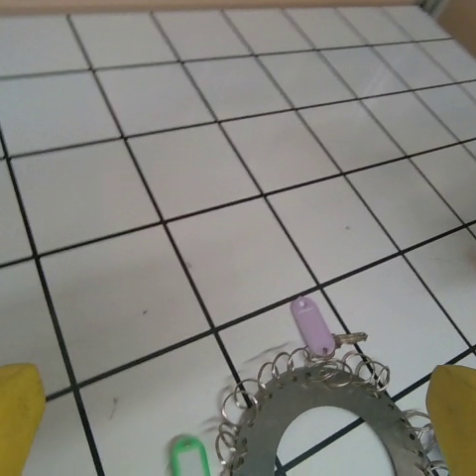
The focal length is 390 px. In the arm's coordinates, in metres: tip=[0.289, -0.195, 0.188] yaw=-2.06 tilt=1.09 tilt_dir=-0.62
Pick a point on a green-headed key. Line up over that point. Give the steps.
Green-headed key: pixel (184, 458)
Where the gripper would land: (161, 461)
Offset right in the picture ≈ 0.014 m
Offset up in the picture ≈ 0.002 m
Picture right, in the arm's axes = (cos(yaw), sin(yaw)) = (cos(-2.06), sin(-2.06)) = (-0.470, -0.883)
Picture up, in the arm's axes = (-sin(yaw), cos(yaw)) = (0.883, -0.470)
Move = offset right × picture right + offset up × picture up = 0.014 × (-0.470, -0.883) + 0.002 × (0.883, -0.470) = (-0.005, -0.013) m
Target = tip + move = (0.289, -0.195) + (-0.005, -0.013) = (0.284, -0.208) m
Distance to move = √((-0.005)² + (-0.013)²) = 0.014 m
Lined up before the move (within 0.02 m)? 0.014 < 0.02, so yes
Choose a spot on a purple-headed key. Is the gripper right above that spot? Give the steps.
Purple-headed key: pixel (308, 325)
Where the gripper would land: (161, 461)
Offset right in the picture ≈ 0.104 m
Offset up in the picture ≈ 0.095 m
Picture right, in the arm's axes = (cos(yaw), sin(yaw)) = (cos(-2.06), sin(-2.06)) = (-0.470, -0.883)
Picture up, in the arm's axes = (-sin(yaw), cos(yaw)) = (0.883, -0.470)
Move = offset right × picture right + offset up × picture up = 0.104 × (-0.470, -0.883) + 0.095 × (0.883, -0.470) = (0.035, -0.136) m
Target = tip + move = (0.289, -0.195) + (0.035, -0.136) = (0.324, -0.331) m
Distance to move = √(0.035² + (-0.136)²) = 0.140 m
Lined up (within 0.02 m)? 0.140 ≥ 0.02, so no
